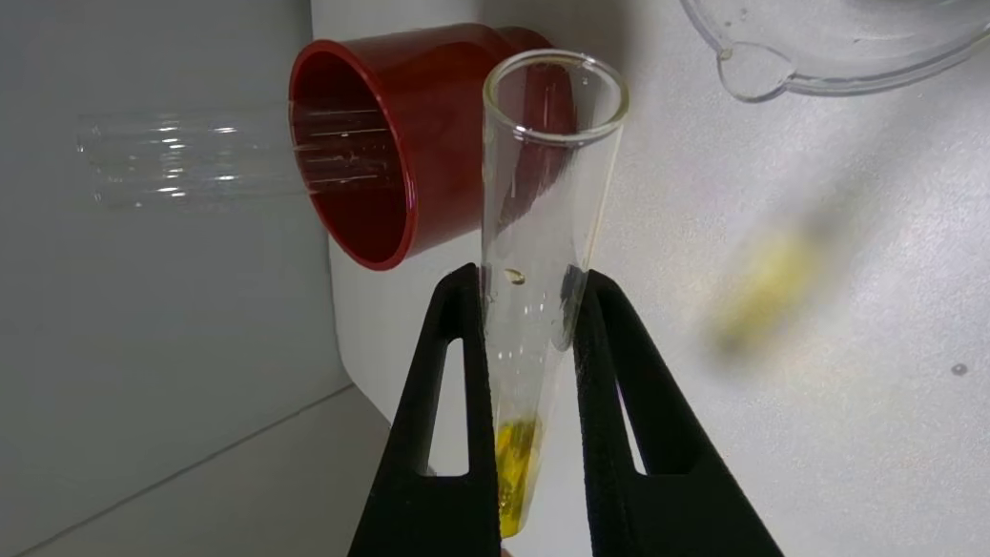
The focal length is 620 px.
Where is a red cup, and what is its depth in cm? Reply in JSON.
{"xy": [408, 74], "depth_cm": 19.9}
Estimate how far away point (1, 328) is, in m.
0.36
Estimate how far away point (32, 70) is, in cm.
31.1
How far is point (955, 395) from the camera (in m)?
0.18
